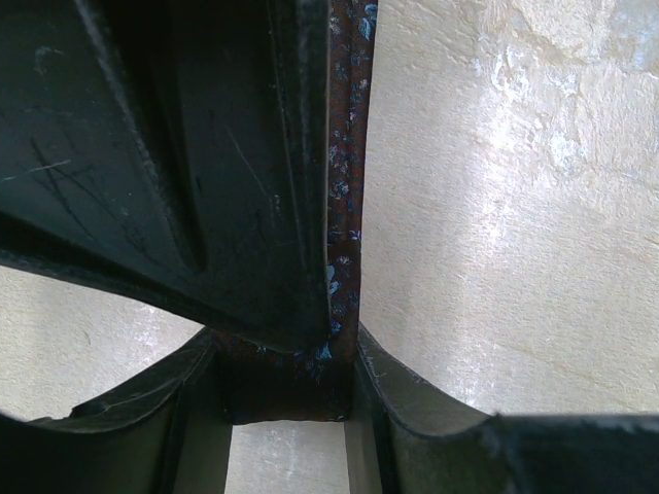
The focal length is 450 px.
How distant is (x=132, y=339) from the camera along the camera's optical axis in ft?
0.515

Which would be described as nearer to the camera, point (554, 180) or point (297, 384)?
point (297, 384)

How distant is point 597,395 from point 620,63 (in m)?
0.114

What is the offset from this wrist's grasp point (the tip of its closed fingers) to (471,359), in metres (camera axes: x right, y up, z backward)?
(0.063, -0.015, -0.010)

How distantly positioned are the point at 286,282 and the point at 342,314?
0.038 meters

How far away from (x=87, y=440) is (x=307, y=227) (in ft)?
0.151

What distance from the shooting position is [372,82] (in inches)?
5.93

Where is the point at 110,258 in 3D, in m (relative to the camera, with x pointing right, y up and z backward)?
(-0.037, -0.002, -0.073)

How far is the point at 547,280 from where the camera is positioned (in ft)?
0.511

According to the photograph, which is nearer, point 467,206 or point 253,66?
point 253,66

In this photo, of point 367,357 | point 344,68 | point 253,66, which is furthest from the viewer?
point 344,68

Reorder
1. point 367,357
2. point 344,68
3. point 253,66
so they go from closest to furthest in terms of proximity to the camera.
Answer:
1. point 253,66
2. point 367,357
3. point 344,68

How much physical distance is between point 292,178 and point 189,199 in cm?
1.7

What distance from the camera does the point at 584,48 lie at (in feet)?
0.494

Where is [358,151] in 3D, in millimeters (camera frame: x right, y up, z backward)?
(9, 31, -145)

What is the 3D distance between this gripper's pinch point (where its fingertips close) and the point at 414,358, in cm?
4.6

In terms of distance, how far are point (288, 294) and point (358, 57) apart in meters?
0.093

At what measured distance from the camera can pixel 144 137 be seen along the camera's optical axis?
2.47 inches

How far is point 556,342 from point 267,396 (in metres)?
0.104

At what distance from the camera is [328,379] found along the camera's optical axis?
0.375 feet

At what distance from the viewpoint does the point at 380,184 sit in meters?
0.154

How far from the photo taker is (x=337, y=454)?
6.27 inches

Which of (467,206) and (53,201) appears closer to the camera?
(53,201)

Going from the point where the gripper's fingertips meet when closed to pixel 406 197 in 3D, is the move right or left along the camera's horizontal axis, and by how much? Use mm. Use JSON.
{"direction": "right", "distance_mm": 39}

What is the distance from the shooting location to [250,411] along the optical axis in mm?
118

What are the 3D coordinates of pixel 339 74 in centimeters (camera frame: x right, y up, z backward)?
(0.3, 5.5, -14.2)

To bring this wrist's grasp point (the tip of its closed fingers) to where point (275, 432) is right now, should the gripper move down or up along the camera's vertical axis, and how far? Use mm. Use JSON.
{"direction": "down", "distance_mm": 42}
